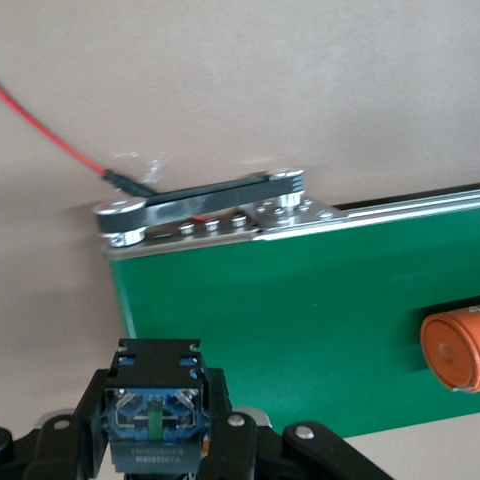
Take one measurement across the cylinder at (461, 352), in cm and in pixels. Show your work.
Physical span ≈ 4.5 cm
Edges: (461, 309), (461, 390)
Span in pixels = 390 − 309 = 81 px
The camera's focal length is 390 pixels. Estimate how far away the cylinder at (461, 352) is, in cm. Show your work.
Depth = focal length × physical span / span in pixels = 390 × 4.5 / 81 = 21.7 cm
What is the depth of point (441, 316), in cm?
22.2
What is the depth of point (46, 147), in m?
0.247
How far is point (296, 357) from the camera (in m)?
0.233
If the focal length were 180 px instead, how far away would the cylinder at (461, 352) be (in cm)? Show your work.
Depth = focal length × physical span / span in pixels = 180 × 4.5 / 81 = 10.0 cm
